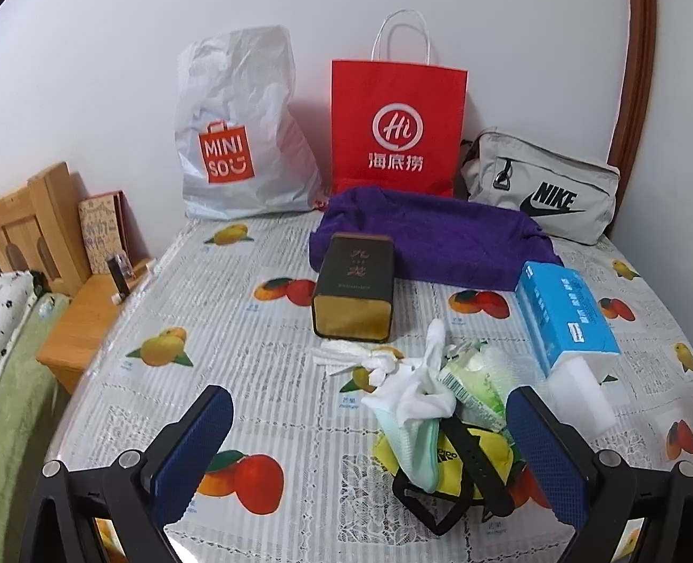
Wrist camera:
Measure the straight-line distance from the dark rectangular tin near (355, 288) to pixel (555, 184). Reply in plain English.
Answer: The dark rectangular tin near (355, 288) and pixel (555, 184) sit about 47.4 cm from each other.
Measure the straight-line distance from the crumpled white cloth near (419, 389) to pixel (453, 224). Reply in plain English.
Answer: The crumpled white cloth near (419, 389) and pixel (453, 224) sit about 38.9 cm from each other.
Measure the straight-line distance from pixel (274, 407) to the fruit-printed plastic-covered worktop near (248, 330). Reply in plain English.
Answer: Pixel (274, 407) and the fruit-printed plastic-covered worktop near (248, 330) sit about 10.9 cm from each other.
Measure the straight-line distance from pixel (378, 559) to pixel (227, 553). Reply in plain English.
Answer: Pixel (378, 559) and pixel (227, 553) sit about 11.5 cm from each other.
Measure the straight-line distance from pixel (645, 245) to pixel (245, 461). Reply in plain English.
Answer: Pixel (645, 245) and pixel (245, 461) sit about 91.7 cm from each other.
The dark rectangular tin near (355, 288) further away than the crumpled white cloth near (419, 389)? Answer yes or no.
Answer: Yes
